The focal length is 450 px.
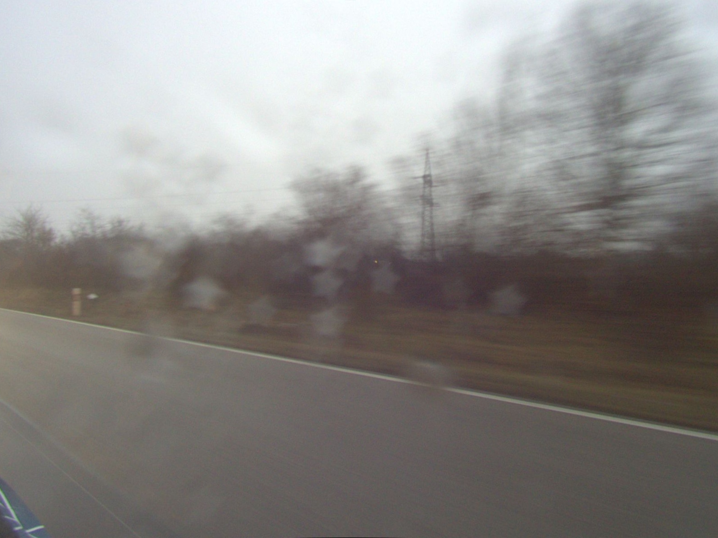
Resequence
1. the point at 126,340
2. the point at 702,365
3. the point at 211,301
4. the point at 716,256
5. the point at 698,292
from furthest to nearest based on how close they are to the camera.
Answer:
the point at 211,301 → the point at 126,340 → the point at 716,256 → the point at 698,292 → the point at 702,365

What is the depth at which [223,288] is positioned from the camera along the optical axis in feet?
56.4

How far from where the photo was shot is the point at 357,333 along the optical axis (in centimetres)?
1071

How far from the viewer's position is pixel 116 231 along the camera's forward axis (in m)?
28.3

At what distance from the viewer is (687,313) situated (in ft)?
24.9

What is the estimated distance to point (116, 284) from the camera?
76.7 ft

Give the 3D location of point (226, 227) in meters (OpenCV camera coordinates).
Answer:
(-5.71, -1.75, 19.24)

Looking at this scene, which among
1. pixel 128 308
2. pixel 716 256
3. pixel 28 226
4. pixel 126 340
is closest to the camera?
pixel 716 256

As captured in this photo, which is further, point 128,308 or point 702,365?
point 128,308

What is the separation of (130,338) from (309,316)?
451cm

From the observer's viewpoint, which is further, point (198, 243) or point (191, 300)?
point (198, 243)

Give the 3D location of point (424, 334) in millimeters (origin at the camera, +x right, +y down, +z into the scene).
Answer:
(1424, 1380, 9792)

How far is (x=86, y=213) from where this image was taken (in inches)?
1106

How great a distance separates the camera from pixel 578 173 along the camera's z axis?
36.7 feet

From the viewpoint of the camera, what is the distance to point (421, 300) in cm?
1102

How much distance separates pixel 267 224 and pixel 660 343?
13107mm

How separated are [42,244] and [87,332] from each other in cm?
2944

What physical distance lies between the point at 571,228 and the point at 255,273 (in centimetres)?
1023

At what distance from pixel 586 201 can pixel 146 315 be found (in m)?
16.0

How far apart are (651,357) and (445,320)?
12.7 feet

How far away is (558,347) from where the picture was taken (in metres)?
8.15

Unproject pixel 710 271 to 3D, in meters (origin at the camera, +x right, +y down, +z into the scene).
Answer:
(6.13, 0.03, 7.90)

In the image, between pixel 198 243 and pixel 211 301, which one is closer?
pixel 211 301
